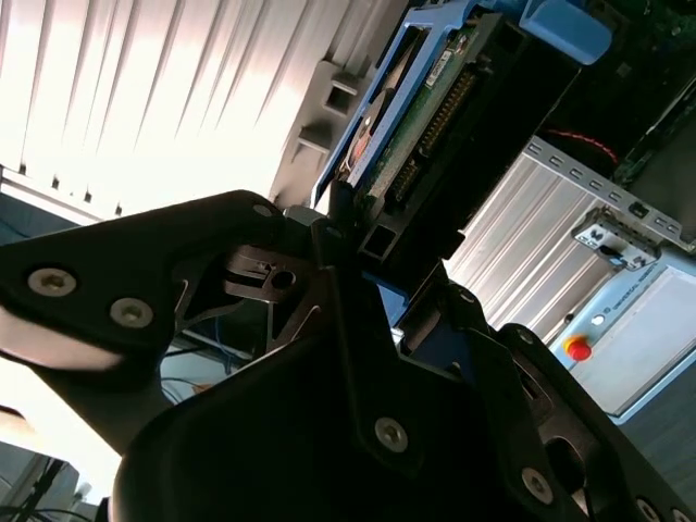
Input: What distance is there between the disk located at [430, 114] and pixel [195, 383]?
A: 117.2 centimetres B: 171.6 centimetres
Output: B
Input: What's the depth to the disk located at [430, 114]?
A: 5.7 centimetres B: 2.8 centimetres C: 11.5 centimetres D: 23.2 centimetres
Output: C
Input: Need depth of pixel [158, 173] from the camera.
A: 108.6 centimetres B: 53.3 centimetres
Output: B
